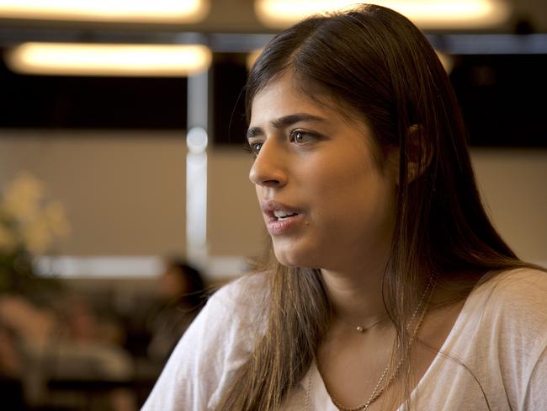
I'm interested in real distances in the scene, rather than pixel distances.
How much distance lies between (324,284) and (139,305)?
287 inches

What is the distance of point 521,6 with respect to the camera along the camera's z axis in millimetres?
7039

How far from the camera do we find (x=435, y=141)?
133 centimetres

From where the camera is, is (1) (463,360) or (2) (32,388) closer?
(1) (463,360)

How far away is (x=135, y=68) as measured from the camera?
22.8 feet

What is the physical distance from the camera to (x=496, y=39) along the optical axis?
7914mm

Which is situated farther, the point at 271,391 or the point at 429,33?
the point at 429,33

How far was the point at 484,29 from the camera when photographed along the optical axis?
719cm

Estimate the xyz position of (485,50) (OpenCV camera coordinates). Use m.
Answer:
(1.99, -1.45, 8.06)

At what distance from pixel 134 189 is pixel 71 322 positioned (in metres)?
3.50

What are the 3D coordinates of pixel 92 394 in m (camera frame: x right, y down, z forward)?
(-1.16, 1.21, 5.48)

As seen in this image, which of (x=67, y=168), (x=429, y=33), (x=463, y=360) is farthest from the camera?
(x=67, y=168)

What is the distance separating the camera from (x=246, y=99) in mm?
1427

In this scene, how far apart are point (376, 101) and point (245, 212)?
8053 mm

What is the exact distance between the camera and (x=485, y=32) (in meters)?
7.26

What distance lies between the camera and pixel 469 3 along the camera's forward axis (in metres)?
5.16

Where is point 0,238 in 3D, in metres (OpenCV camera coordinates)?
(-1.41, 0.17, 4.42)

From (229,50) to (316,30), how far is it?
23.2ft

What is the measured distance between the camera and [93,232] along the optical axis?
30.3ft

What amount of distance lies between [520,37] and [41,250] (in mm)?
5035

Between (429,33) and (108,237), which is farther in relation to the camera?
(108,237)

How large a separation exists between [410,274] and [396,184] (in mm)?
142

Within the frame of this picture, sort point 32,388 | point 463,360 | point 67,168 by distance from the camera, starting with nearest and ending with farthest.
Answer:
point 463,360
point 32,388
point 67,168
